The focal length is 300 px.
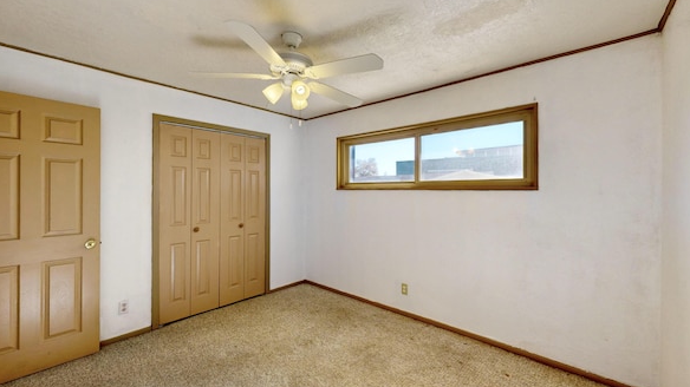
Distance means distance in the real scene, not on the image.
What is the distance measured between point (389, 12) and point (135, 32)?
167cm

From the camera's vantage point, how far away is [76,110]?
2.38m

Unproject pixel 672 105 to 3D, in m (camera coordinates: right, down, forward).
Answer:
(1.86, -0.50, 1.69)

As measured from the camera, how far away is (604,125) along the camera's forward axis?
2.08 m

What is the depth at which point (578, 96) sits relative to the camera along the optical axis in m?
2.18

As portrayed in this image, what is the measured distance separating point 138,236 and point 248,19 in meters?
2.28

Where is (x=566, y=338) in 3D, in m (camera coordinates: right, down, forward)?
(1.66, 1.08, 2.26)

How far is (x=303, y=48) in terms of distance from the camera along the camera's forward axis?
218cm

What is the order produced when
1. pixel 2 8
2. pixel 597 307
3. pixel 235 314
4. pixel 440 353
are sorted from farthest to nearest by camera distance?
pixel 235 314
pixel 440 353
pixel 597 307
pixel 2 8

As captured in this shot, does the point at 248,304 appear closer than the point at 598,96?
No

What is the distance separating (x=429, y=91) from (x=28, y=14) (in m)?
3.01

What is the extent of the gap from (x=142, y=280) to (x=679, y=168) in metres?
4.06

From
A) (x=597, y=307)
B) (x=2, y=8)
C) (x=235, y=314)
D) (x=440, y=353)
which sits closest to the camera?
(x=2, y=8)

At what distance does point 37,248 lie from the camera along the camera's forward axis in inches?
88.0

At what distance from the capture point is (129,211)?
111 inches

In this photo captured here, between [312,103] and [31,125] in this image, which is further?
[312,103]

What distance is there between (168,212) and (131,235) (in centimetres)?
37

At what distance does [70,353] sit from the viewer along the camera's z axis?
2373 mm

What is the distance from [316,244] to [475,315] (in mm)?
2230

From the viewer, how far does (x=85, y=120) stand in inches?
95.3

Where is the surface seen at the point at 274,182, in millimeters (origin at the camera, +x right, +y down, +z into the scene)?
(-941, -153, 4065)

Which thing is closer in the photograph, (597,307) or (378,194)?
(597,307)

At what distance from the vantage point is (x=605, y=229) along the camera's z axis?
6.87ft
